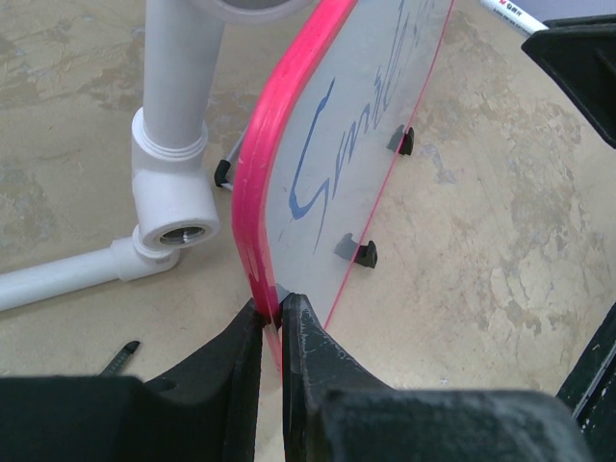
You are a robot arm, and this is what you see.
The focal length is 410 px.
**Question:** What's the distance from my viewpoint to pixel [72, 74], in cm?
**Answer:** Approximately 38.0 cm

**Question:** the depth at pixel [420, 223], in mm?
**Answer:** Approximately 446 mm

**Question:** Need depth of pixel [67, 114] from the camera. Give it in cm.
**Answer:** Approximately 36.5 cm

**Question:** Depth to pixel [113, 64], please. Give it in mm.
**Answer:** Approximately 398 mm

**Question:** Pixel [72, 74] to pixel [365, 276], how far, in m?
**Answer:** Approximately 0.335 m

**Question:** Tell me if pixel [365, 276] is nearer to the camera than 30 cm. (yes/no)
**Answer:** No

